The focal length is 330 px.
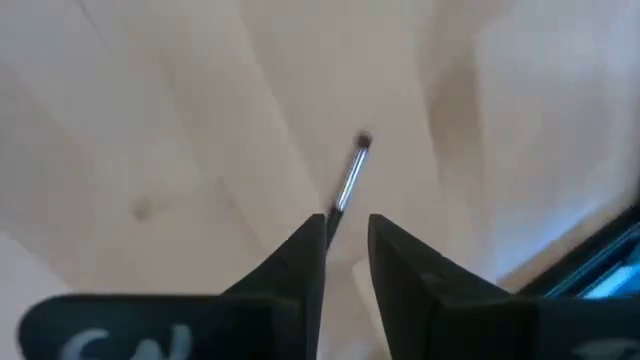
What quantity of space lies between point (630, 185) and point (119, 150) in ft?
1.578

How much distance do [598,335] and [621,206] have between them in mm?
452

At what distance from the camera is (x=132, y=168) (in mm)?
151

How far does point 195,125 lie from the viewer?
155 millimetres

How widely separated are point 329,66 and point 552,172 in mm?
240

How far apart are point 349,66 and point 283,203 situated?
0.085 m

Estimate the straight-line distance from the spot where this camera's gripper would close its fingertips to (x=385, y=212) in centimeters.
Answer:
11.9

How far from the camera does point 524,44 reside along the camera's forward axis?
0.223 metres

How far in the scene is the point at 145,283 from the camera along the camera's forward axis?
0.563 feet

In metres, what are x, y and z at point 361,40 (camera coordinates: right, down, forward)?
(0.023, -0.076, 0.175)

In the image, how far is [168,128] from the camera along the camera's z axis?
0.151m

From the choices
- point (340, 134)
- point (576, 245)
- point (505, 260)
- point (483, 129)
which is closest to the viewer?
point (340, 134)

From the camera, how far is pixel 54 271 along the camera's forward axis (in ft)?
0.499

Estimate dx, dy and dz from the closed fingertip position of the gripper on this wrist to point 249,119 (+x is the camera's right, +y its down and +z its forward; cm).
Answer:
(-4.6, -5.0, 5.5)

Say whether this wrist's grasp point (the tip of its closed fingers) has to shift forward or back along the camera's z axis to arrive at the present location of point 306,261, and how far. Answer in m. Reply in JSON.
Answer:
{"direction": "back", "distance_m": 0.038}

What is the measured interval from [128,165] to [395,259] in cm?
13.1

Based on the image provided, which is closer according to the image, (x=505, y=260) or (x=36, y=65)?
(x=36, y=65)

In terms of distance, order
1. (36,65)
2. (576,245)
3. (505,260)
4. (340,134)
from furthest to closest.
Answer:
1. (576,245)
2. (505,260)
3. (340,134)
4. (36,65)

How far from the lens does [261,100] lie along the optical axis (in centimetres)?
16.4

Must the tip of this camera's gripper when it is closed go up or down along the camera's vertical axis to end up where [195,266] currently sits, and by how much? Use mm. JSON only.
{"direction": "down", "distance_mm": 30}

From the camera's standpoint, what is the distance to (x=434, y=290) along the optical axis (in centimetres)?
6.2

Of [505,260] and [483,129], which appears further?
[505,260]

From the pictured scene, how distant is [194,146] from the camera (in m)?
0.158

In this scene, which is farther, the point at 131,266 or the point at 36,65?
the point at 131,266

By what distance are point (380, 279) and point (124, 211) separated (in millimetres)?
129

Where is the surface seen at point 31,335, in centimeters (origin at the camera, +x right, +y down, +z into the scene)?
(-3.1, 1.7, 3.5)

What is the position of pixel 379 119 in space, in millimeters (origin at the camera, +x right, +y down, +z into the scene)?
(36, -37, 196)
